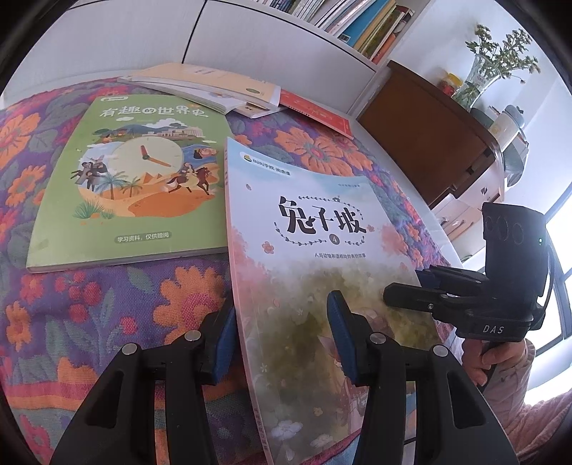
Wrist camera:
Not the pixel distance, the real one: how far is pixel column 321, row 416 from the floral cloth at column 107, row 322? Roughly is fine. 12 cm
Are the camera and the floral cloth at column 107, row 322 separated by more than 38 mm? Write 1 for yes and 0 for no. 1
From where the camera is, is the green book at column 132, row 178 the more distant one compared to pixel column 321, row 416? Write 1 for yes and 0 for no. 1
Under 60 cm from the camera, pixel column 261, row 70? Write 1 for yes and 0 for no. 1
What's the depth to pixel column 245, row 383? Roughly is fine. 9 cm
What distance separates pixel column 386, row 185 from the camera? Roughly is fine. 31 cm
